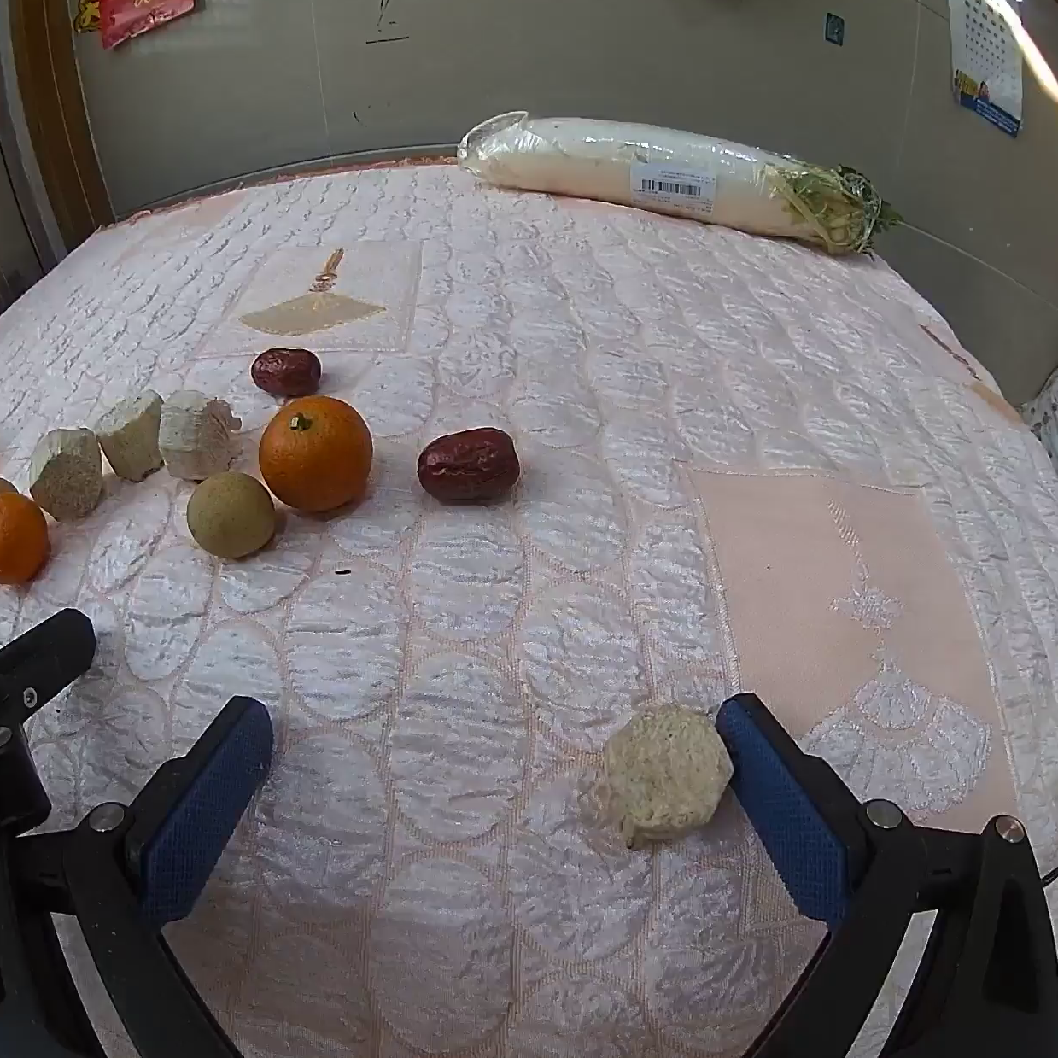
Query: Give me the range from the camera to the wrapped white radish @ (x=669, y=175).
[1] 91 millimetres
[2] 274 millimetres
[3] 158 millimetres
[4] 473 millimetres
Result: 2
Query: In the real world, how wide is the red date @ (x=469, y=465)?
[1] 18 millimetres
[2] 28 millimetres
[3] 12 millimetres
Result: 2
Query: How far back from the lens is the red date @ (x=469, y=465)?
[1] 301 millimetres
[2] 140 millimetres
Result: 2
